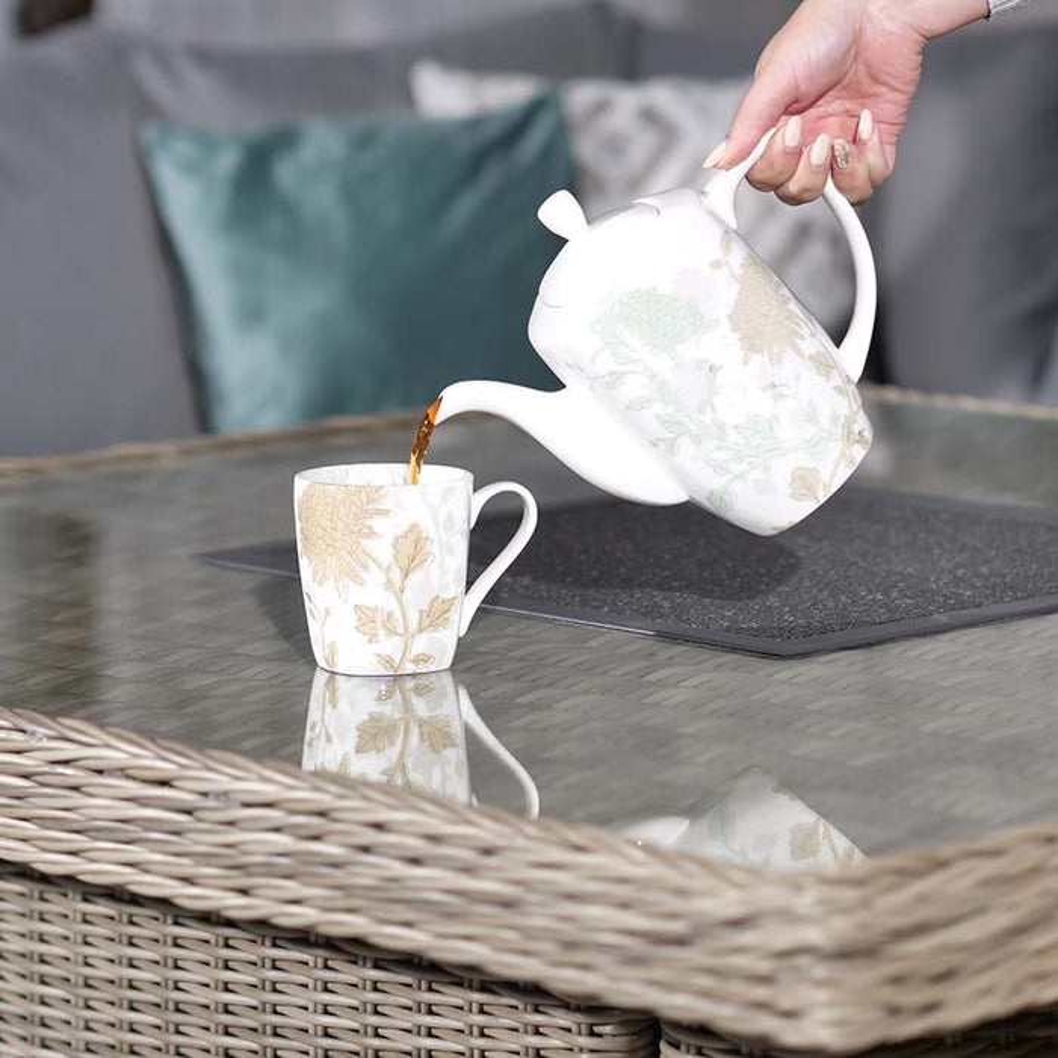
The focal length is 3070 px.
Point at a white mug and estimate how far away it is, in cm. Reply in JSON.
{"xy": [393, 563], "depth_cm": 143.5}
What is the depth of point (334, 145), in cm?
268.1
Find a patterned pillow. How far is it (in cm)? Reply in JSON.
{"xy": [661, 159], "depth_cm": 284.2}
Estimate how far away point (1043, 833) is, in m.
1.209
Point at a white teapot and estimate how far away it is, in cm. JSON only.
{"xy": [691, 361], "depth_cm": 148.8}
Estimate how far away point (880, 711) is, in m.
1.387
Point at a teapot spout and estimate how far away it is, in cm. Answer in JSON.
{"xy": [573, 437], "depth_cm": 150.1}
